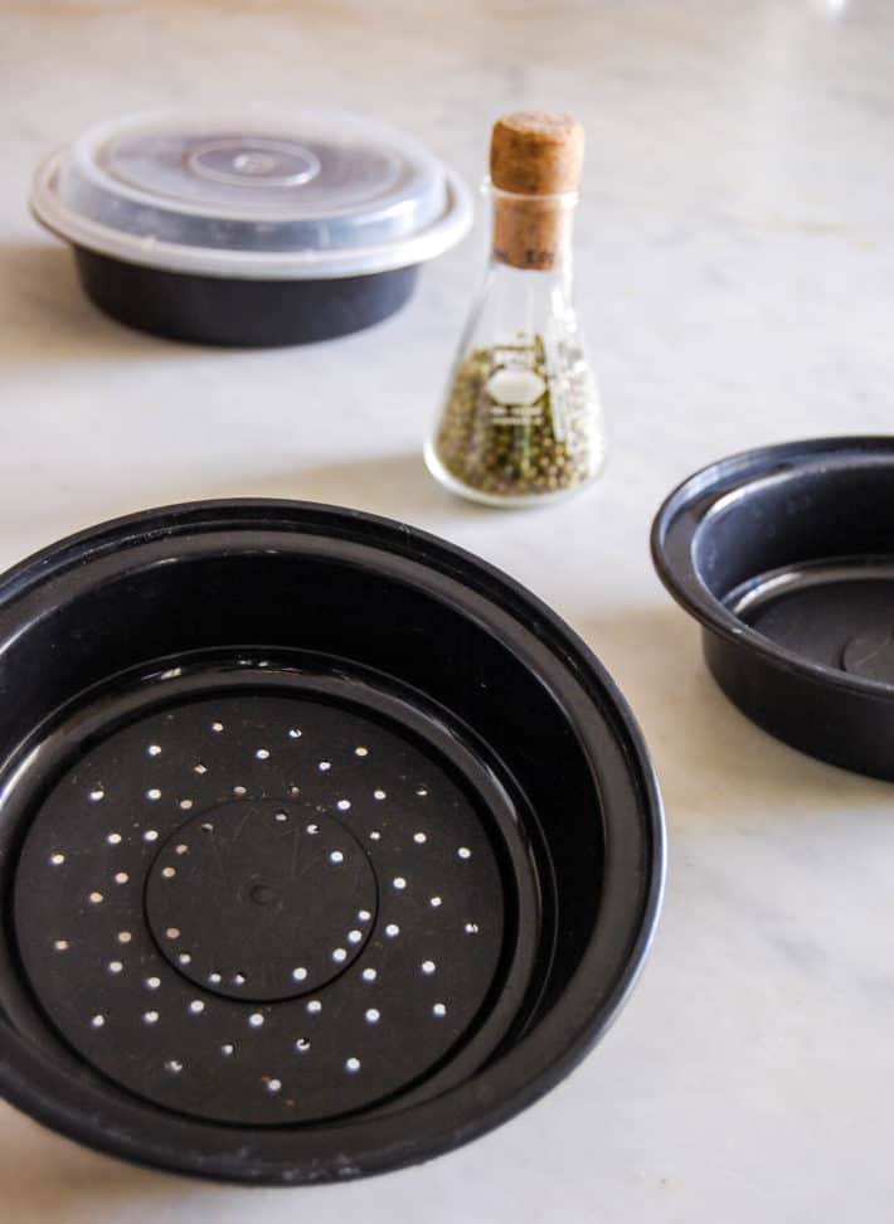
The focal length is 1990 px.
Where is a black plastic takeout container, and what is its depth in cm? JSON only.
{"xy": [251, 221], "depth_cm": 79.9}
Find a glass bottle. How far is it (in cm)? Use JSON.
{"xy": [524, 335], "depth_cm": 73.0}
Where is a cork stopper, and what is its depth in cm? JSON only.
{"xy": [533, 185], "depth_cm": 67.8}
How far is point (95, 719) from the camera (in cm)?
64.0
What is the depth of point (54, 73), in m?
1.111
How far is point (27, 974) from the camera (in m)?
0.570
